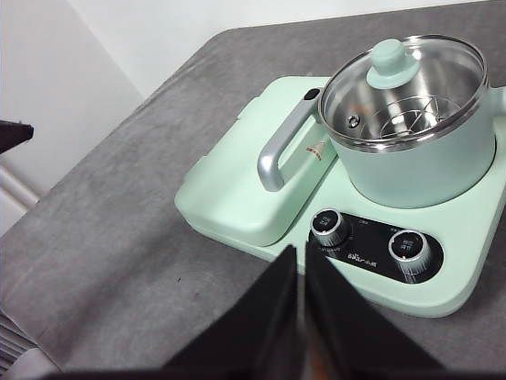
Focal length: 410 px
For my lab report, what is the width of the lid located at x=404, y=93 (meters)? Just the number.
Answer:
0.097
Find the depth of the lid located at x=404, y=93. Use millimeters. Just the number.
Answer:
384
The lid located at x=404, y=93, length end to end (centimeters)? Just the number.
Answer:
15.3
